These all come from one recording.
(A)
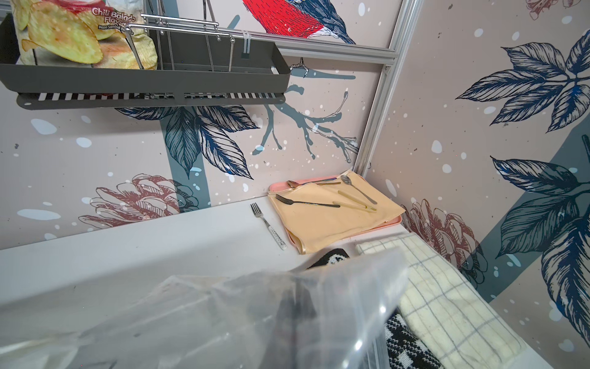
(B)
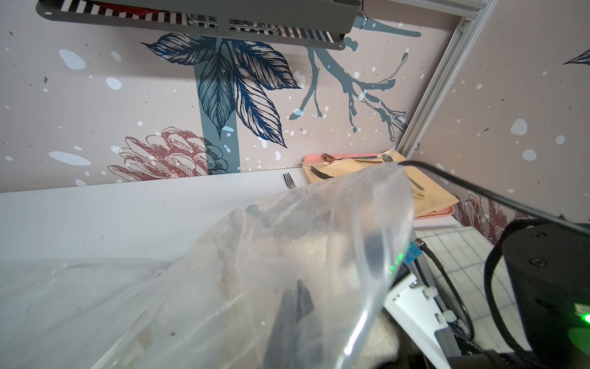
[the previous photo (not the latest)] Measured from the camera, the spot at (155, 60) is 13.2 inches away.
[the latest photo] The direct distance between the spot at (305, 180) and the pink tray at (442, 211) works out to 15.0 inches.
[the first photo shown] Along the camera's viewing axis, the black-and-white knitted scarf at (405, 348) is 13.7 inches out.
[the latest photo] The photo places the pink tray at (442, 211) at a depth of 22.0 inches.
